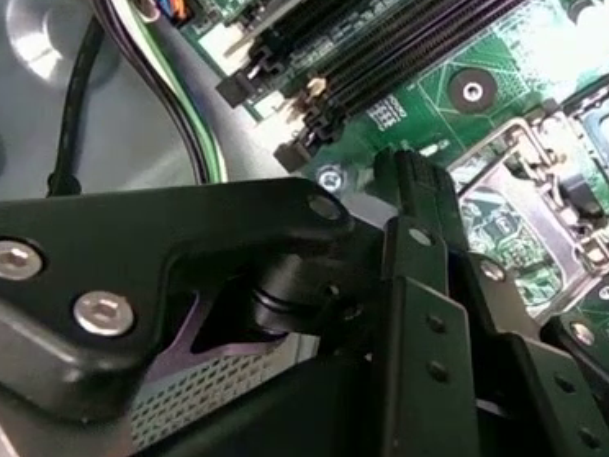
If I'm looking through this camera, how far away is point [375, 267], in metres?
Point [375, 267] sits about 0.114 metres away.
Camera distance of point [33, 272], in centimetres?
Roughly 7.6 centimetres from the viewpoint.
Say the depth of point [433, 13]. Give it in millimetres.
147 millimetres.
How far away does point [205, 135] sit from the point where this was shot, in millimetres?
171 millimetres or so.
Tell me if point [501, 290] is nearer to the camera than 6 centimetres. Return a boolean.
False
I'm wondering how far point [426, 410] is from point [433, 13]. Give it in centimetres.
10.2 centimetres
